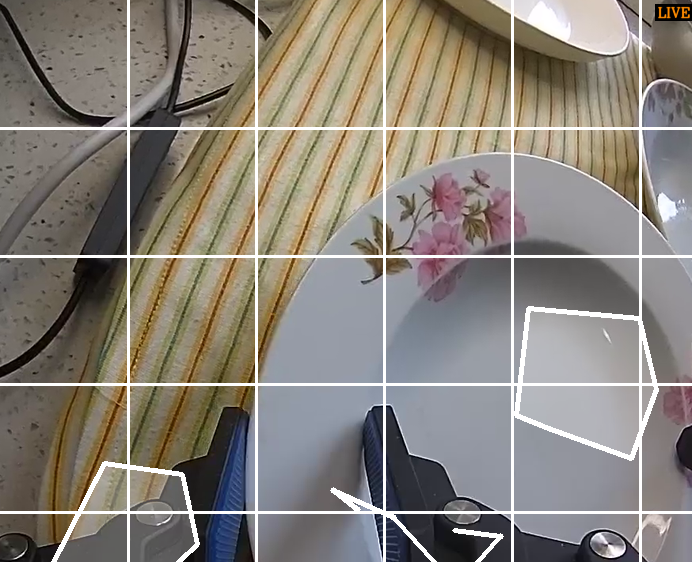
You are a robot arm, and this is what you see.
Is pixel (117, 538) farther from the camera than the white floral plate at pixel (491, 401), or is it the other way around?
the white floral plate at pixel (491, 401)
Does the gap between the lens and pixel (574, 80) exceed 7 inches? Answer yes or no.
yes
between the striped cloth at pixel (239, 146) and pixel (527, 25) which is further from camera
pixel (527, 25)
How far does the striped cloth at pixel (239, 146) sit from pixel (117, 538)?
5.1 inches
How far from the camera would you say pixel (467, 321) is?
6.0 inches
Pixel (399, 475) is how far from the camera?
3.6 inches
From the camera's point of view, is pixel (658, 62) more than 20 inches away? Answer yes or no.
no
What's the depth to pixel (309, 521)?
4.3 inches
